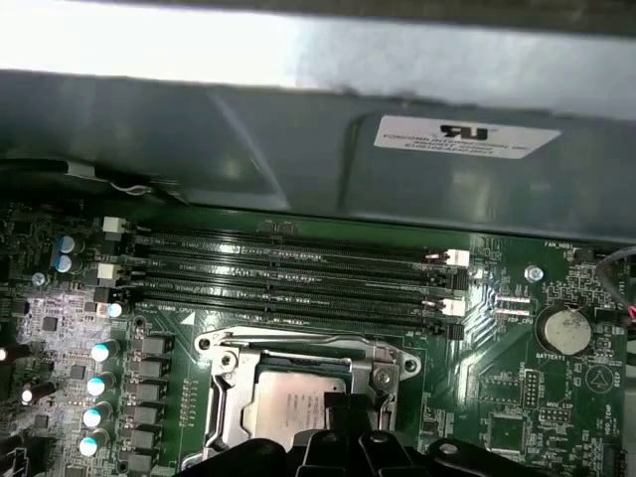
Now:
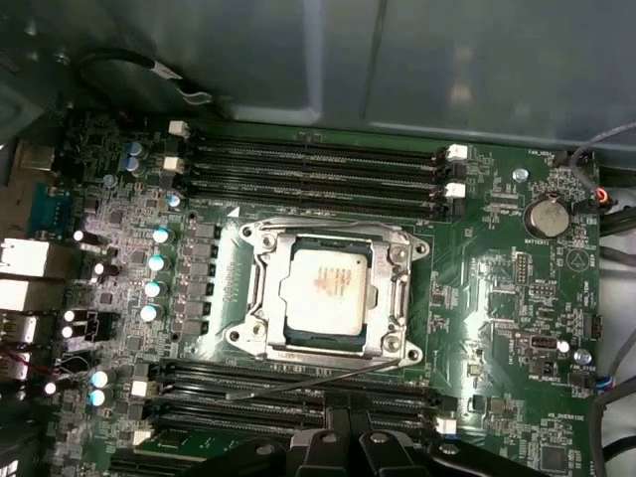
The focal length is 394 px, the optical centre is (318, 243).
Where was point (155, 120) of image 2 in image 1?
[93, 203]
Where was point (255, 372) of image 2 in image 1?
out of view
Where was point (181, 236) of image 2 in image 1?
[127, 346]
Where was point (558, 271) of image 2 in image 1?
[575, 392]
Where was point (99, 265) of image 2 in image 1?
[27, 391]
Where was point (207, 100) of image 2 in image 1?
[147, 191]
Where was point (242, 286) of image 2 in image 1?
[200, 409]
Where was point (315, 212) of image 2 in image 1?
[285, 319]
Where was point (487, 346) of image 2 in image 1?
out of view
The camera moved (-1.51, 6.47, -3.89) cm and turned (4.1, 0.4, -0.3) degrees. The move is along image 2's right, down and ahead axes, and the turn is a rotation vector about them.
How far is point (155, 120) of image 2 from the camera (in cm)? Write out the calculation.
Match in image 1: (93, 203)
Lens distortion: small
Corrected for the turn = (93, 203) rotated by (-4.1, -0.4, 0.3) degrees = (91, 230)
Shift in y = 230 - 120 = 110 px
Pixels from centre = 230 - 243 = -13 px
Depth = (focal length * move down - pixels from centre * move ahead) / shift = (394 * 6.47 - (-13) * (-3.89)) / 110 = (2549.18 - 50.57) / 110 = 2498.61 / 110 = 22.7 cm
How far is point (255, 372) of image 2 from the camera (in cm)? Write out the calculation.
Match in image 1: out of view, so can't triangulate
Depth: about 20.3 cm
